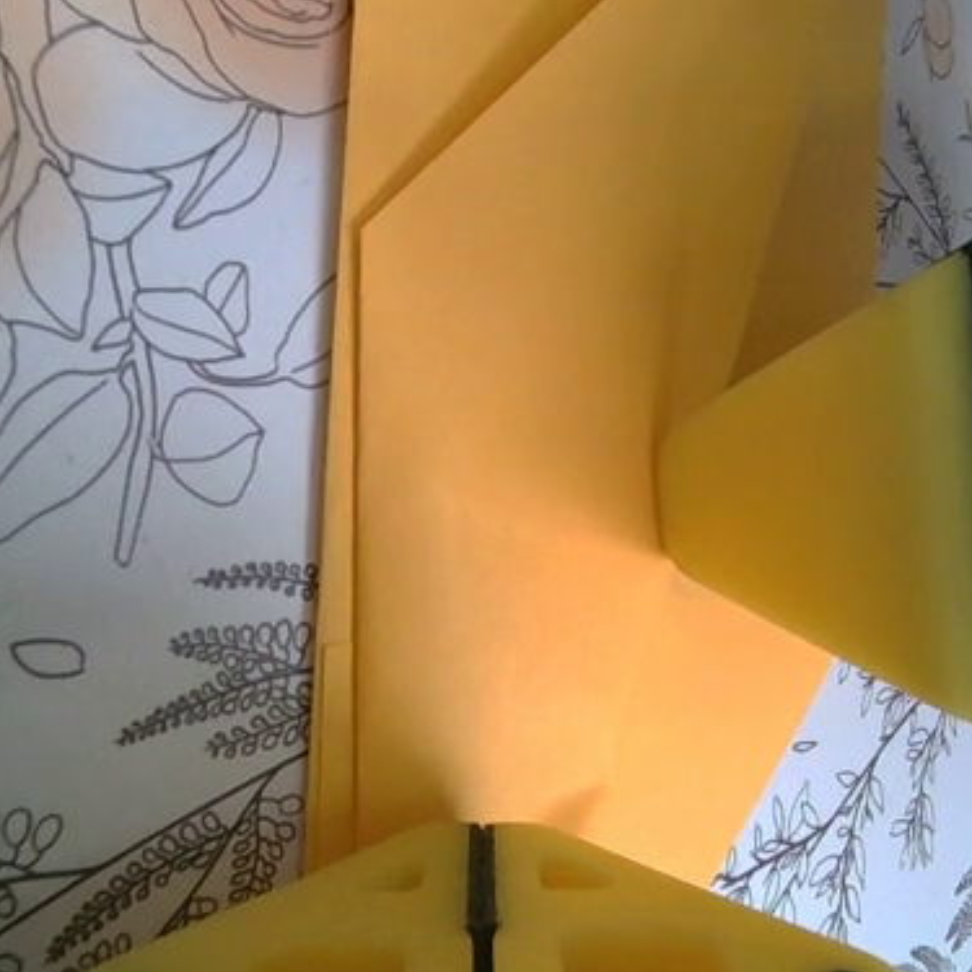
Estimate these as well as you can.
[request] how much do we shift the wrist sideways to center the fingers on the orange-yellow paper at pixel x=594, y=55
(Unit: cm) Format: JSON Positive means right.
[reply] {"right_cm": 1.2}
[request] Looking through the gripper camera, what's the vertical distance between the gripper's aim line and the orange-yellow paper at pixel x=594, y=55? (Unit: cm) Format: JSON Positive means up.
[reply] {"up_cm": 6.8}
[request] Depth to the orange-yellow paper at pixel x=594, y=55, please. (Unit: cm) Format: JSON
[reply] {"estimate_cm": 10.6}
